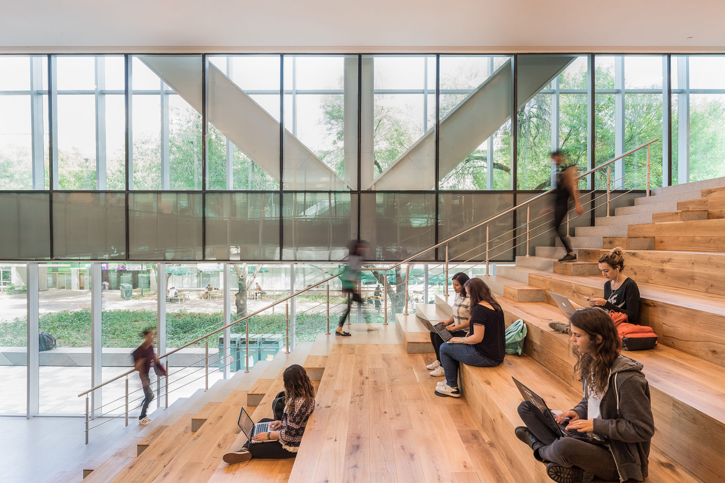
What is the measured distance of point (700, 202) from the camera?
14.5 feet

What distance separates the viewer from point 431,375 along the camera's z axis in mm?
3941

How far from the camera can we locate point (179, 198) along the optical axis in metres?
6.66

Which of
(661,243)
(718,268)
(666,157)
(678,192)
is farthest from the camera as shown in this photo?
(666,157)

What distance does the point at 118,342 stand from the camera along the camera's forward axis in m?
7.43

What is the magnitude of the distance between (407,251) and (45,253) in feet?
22.7

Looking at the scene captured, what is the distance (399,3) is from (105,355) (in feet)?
28.8

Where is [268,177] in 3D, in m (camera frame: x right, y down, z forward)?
(-1.78, -1.22, 6.67)

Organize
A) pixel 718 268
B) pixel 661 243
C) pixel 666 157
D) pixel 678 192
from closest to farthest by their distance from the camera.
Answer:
1. pixel 718 268
2. pixel 661 243
3. pixel 678 192
4. pixel 666 157

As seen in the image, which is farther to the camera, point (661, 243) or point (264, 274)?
point (264, 274)

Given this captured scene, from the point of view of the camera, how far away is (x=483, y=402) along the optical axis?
2.87 m

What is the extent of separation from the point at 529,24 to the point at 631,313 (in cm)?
514

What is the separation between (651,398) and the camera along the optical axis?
2.09m

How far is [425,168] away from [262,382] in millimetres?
4587

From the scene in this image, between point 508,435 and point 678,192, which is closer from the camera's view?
point 508,435

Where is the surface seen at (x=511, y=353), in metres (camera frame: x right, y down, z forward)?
(1.55, 1.17, 3.65)

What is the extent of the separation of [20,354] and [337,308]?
6722 mm

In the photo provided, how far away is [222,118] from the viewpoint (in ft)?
22.0

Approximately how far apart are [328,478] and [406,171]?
17.4ft

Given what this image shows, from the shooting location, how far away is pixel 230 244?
6.68 m

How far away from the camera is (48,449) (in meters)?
6.30

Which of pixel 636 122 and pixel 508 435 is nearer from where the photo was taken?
pixel 508 435

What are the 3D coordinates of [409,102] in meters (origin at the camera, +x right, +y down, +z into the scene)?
(0.89, -2.64, 6.66)
